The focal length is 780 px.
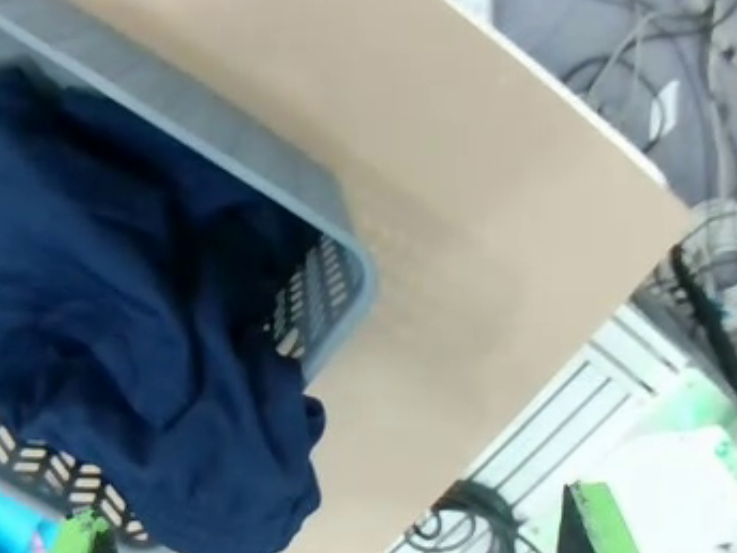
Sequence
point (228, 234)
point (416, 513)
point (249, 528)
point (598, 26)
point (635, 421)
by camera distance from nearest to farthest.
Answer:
point (249, 528) < point (228, 234) < point (416, 513) < point (635, 421) < point (598, 26)

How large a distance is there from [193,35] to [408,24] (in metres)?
0.12

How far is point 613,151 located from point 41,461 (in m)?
0.38

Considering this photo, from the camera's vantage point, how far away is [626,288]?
0.49 metres

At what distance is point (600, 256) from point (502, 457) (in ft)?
0.98

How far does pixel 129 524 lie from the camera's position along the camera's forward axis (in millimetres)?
406

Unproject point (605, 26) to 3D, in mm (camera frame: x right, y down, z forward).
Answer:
(407, -436, 1266)

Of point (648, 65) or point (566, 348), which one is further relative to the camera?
point (648, 65)

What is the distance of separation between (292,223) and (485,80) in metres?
0.14

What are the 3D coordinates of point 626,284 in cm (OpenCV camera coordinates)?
(16.6, 0.3, 48.7)

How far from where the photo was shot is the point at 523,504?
28.94 inches

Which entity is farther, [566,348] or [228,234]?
[566,348]

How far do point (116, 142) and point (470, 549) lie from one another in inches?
21.80

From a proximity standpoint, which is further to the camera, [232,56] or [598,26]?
[598,26]

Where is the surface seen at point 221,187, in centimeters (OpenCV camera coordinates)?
(-7.6, -4.7, 40.2)

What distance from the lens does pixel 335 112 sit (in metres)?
0.43

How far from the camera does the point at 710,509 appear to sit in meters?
0.69

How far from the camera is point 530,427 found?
27.59 inches

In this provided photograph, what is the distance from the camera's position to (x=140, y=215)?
374 millimetres

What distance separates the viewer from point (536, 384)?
1.679 ft

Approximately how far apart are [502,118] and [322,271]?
0.454 feet

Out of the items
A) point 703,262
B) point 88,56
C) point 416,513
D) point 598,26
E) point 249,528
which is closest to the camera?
point 88,56

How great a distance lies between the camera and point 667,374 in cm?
68.6
